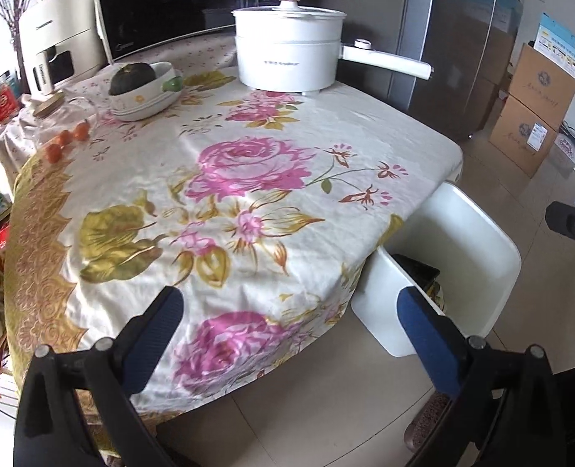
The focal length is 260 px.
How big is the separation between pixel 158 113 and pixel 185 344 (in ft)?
1.437

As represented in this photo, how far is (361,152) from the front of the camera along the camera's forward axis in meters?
0.343

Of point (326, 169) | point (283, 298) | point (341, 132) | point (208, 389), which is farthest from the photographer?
point (341, 132)

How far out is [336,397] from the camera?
1.374 ft

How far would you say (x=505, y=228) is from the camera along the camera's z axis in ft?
2.112

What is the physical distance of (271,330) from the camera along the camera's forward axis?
0.226m

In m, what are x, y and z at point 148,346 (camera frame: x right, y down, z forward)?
(-0.050, 0.042, 0.077)

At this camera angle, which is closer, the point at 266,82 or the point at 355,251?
the point at 355,251

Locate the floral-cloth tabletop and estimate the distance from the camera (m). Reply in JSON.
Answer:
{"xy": [259, 172], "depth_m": 0.315}

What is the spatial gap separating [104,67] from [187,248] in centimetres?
63.1

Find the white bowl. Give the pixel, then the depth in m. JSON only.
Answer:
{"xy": [145, 91], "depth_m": 0.362}

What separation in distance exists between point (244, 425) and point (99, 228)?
425 millimetres

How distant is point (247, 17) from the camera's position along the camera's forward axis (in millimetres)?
331

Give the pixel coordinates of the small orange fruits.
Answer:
[68, 141]

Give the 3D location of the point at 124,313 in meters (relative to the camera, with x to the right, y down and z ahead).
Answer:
(-0.160, 0.081, 0.205)

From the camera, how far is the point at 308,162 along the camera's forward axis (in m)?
0.327

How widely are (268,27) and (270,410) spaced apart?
70.1cm

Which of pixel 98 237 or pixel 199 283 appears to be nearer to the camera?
pixel 199 283

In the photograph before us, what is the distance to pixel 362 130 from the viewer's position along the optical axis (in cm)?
38.1

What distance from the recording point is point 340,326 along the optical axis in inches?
19.79
